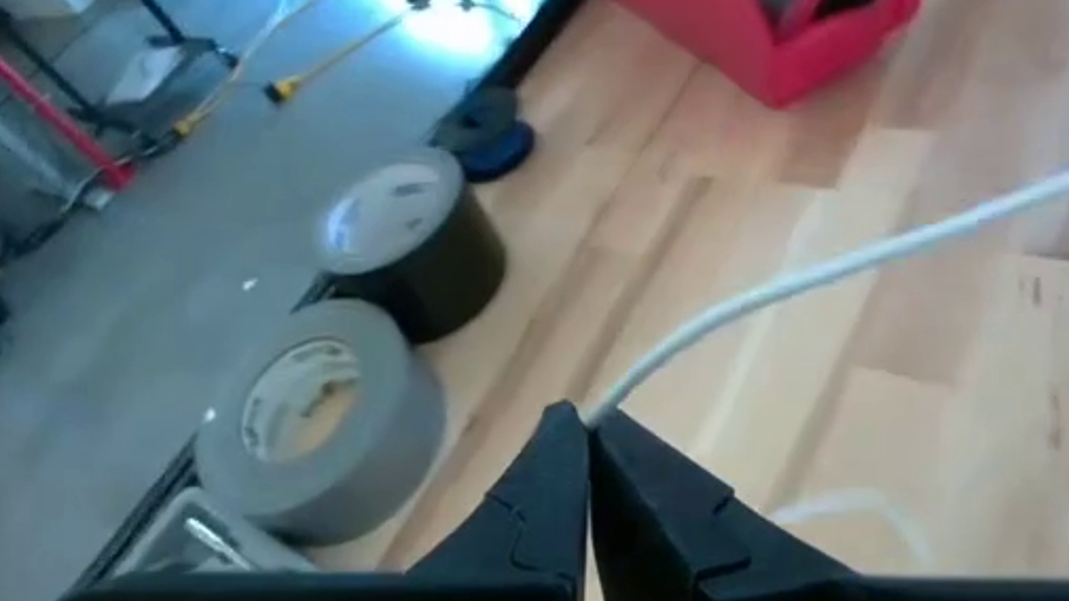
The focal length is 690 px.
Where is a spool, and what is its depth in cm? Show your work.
Location: (407, 238)
Opposite edges: (335, 293), (484, 212)
Span in pixels = √((484 − 335)² + (293 − 212)²) = 170 px
Physical span ≈ 10.3 cm
Depth = focal length × physical span / span in pixels = 690 × 10.3 / 170 = 41.8 cm
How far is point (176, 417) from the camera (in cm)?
176.3
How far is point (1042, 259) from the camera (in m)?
0.320
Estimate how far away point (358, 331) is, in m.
0.396
